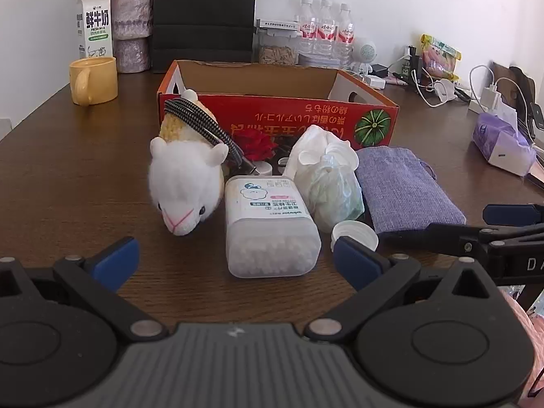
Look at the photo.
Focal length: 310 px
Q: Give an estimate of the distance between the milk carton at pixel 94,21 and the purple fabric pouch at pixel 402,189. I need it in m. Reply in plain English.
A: Taking depth into account, the milk carton at pixel 94,21 and the purple fabric pouch at pixel 402,189 are 0.704m apart.
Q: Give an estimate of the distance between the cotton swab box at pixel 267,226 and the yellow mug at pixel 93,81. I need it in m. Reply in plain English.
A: Taking depth into account, the cotton swab box at pixel 267,226 and the yellow mug at pixel 93,81 are 0.451m apart.
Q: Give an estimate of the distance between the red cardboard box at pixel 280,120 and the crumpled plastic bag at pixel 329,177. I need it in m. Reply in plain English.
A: Taking depth into account, the red cardboard box at pixel 280,120 and the crumpled plastic bag at pixel 329,177 are 0.148m apart.
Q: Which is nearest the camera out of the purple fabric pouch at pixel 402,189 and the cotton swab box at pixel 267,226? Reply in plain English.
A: The purple fabric pouch at pixel 402,189 and the cotton swab box at pixel 267,226 differ in depth, and the closer of them is the cotton swab box.
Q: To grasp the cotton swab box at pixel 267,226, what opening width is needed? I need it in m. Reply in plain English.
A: The estimated width of the cotton swab box at pixel 267,226 is 0.064m.
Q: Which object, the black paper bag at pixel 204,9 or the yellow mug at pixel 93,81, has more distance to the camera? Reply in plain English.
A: Seen from the camera, of the black paper bag at pixel 204,9 and the yellow mug at pixel 93,81 the further one is the black paper bag.
